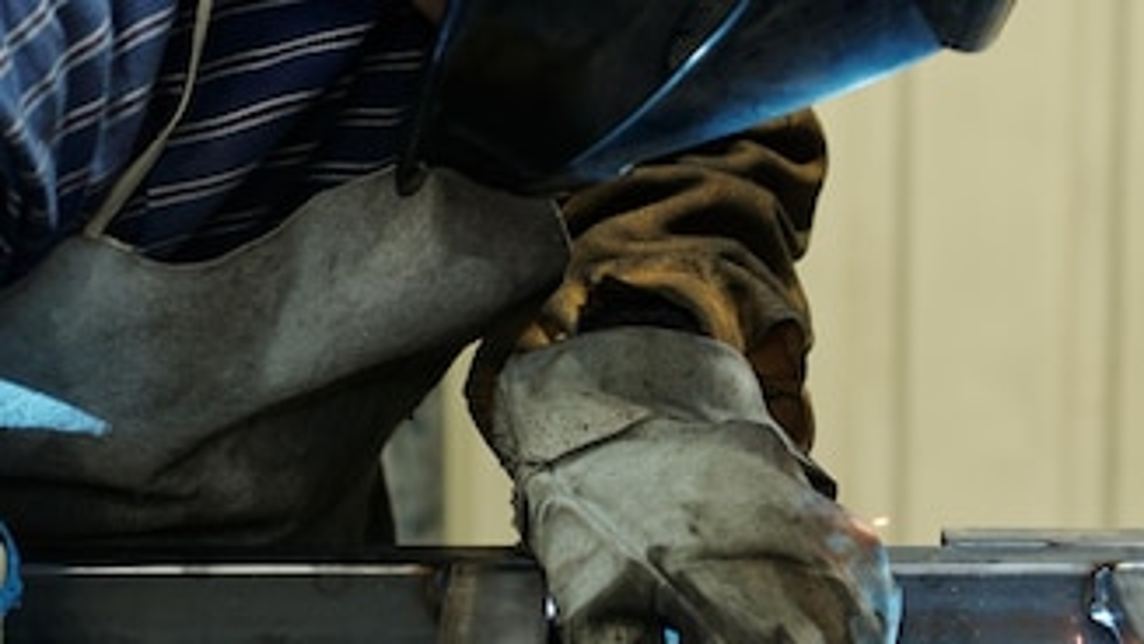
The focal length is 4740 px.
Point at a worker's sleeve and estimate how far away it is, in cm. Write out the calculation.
Location: (697, 260)
Edge pixels: (481, 351), (813, 211)
Size in the image = sqrt((813 - 481)^2 + (351 - 211)^2) = 360 px
Actual size ≈ 17.2 cm
Distance from the camera = focal length * actual size / size in the image = 4740 * 17.2 / 360 = 226.5 cm
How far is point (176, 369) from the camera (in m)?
2.021
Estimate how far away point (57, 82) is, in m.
1.878
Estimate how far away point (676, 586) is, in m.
1.875
